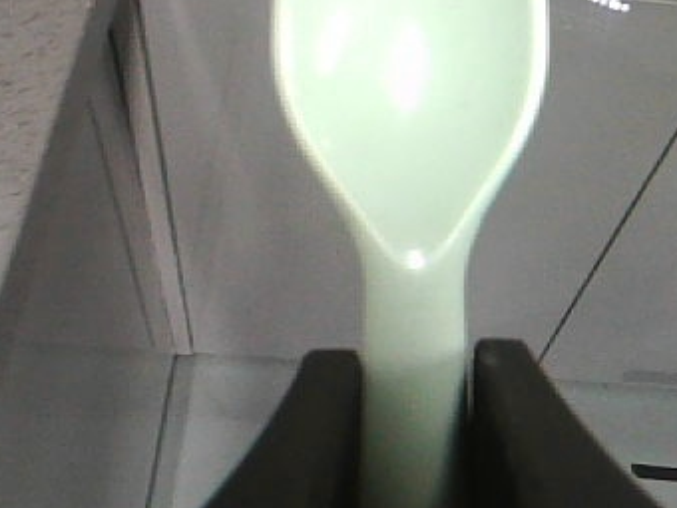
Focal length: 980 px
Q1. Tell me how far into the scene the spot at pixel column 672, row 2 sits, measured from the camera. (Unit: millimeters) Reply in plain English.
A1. From the viewpoint of this photo, the spot at pixel column 672, row 2 is 607 millimeters away.

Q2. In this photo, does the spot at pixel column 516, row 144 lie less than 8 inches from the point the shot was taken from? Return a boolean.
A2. True

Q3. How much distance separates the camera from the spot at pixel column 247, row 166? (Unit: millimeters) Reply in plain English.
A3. In camera coordinates, the spot at pixel column 247, row 166 has a depth of 815 millimeters.

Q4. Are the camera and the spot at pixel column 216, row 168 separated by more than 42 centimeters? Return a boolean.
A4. True

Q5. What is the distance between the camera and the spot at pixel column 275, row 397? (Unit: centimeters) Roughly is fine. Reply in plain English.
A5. The camera is separated from the spot at pixel column 275, row 397 by 128 centimeters.

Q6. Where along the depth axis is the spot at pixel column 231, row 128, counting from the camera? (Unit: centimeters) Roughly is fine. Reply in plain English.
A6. The camera is separated from the spot at pixel column 231, row 128 by 77 centimeters.

